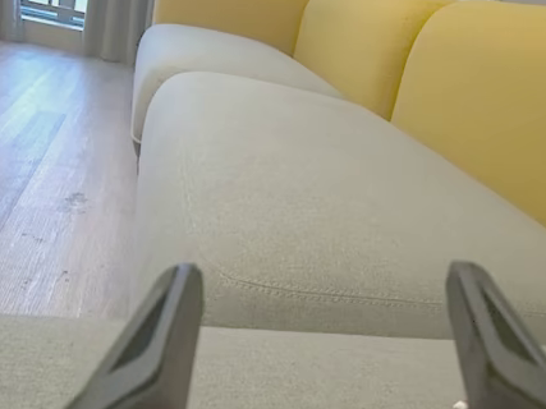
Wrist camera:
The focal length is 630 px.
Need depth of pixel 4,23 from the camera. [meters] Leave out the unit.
3.345
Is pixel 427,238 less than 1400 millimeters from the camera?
Yes
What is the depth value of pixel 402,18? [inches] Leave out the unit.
65.8
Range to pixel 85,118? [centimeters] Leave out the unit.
224.8
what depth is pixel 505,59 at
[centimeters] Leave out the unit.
116.9
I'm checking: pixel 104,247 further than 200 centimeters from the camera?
No
